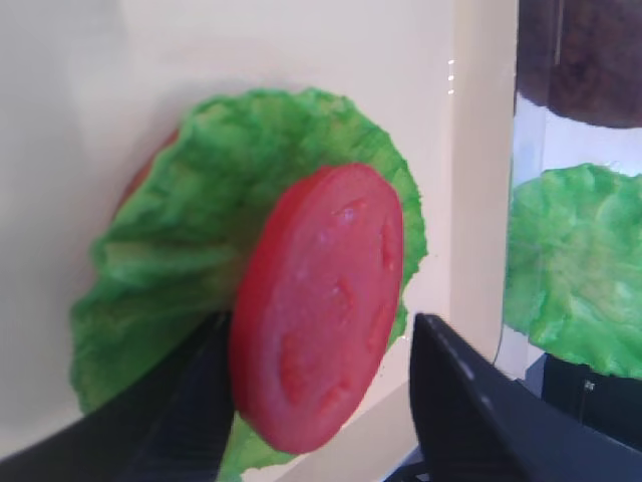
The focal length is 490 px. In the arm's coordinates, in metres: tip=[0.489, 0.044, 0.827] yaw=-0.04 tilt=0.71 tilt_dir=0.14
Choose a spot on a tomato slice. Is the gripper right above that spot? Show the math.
Tomato slice: pixel (321, 312)
Going straight down, the gripper lands at: (325, 332)
Offset right in the picture ≈ -0.001 m
Offset up in the picture ≈ 0.006 m
Picture right, in the arm's axes = (cos(yaw), sin(yaw)) = (cos(-0.04), sin(-0.04)) = (0.999, -0.040)
Picture up, in the arm's axes = (-sin(yaw), cos(yaw)) = (0.040, 0.999)
Move = offset right · picture right + offset up · picture up = -0.001 · (0.999, -0.040) + 0.006 · (0.040, 0.999) = (-0.001, 0.006) m
Target = tip + move = (0.489, 0.044) + (-0.001, 0.006) = (0.488, 0.050) m
Length of the move = √((-0.001)² + 0.006²) = 0.006 m
Lined up (within 0.02 m)? 0.006 < 0.02, so yes
